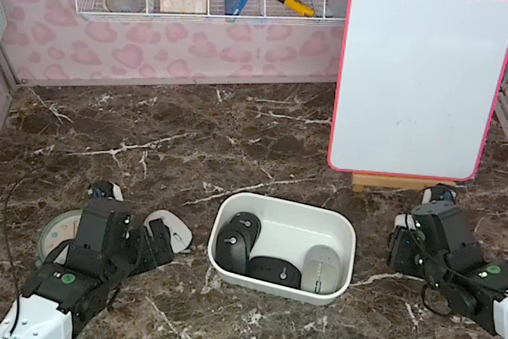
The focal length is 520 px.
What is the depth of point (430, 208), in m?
0.704
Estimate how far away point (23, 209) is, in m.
1.023
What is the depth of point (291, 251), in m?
0.952
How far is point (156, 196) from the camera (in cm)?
103.6
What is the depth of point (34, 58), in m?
1.218
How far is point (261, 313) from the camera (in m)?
0.882
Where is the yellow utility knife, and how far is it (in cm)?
(295, 5), 99.8 cm
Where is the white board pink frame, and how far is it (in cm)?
(419, 85), 92.7 cm
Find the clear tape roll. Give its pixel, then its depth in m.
(120, 1), 0.992 m
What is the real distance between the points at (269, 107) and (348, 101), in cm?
27.2
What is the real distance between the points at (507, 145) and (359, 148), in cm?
37.0
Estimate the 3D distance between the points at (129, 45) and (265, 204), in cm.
50.0
